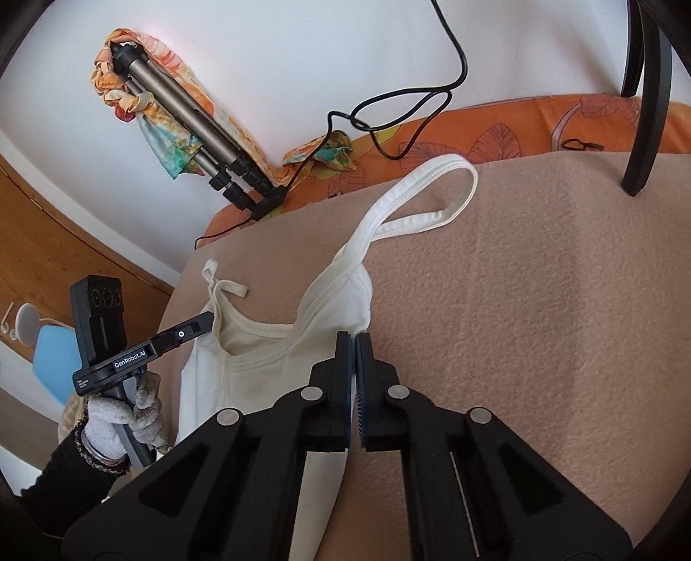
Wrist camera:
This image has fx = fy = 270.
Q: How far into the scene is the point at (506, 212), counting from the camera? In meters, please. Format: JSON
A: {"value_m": 0.127}
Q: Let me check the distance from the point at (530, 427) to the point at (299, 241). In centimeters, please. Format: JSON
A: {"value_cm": 21.4}
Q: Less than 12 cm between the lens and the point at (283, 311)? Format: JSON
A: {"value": false}
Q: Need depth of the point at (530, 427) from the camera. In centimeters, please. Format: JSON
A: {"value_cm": 7.3}
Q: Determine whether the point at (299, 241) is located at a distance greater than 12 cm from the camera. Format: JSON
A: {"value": true}
